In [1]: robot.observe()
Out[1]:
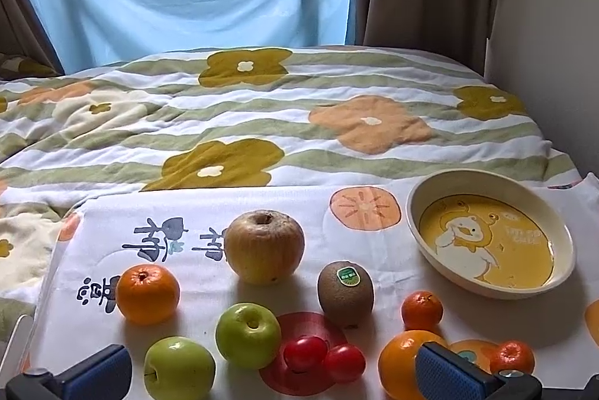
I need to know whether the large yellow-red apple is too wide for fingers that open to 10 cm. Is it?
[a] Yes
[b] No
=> [b] No
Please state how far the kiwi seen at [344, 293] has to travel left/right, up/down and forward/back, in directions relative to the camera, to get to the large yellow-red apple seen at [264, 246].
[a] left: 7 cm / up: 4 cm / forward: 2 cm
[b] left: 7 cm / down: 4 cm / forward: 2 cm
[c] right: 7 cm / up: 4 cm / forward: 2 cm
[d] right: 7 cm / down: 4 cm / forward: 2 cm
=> [a] left: 7 cm / up: 4 cm / forward: 2 cm
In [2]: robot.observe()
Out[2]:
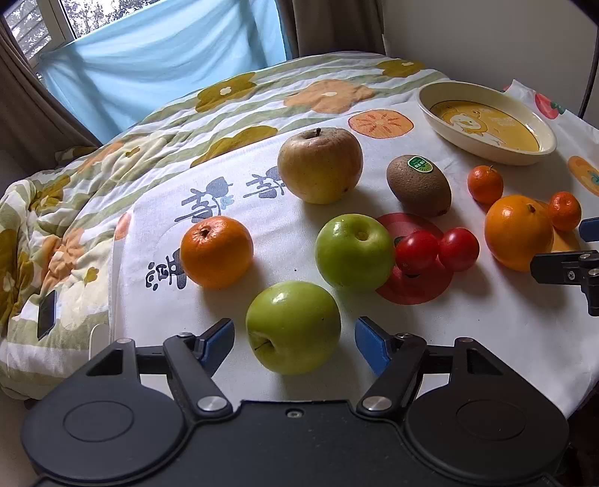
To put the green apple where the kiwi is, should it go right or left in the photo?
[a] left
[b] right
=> [b] right
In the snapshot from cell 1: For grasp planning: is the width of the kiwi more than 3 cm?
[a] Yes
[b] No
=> [a] Yes
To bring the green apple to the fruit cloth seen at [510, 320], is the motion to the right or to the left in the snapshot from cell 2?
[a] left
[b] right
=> [b] right
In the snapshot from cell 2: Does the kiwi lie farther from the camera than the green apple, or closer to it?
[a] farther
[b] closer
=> [a] farther
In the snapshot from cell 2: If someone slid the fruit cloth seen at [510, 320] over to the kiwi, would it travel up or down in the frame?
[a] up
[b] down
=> [a] up
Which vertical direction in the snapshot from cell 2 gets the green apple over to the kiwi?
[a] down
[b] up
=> [b] up
